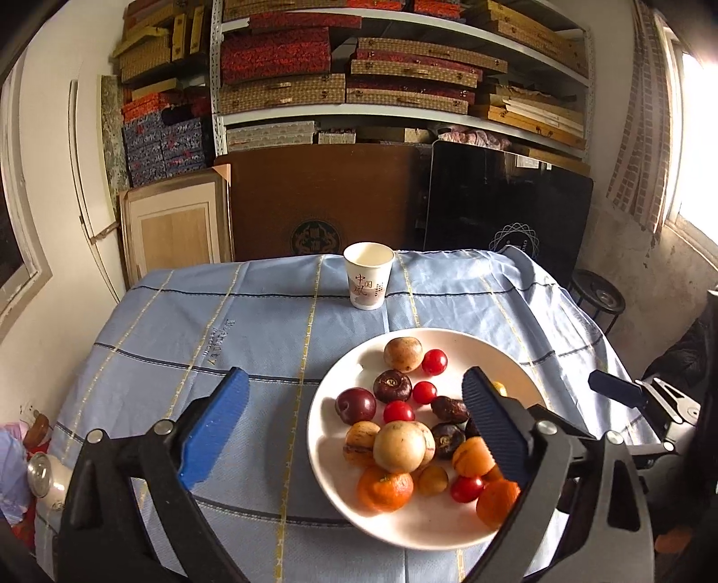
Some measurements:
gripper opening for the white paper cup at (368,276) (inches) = 2.5
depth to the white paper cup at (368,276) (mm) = 379
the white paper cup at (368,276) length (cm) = 10.5
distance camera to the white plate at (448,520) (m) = 0.173
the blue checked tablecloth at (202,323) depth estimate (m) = 0.383
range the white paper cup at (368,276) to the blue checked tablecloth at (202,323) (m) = 0.267
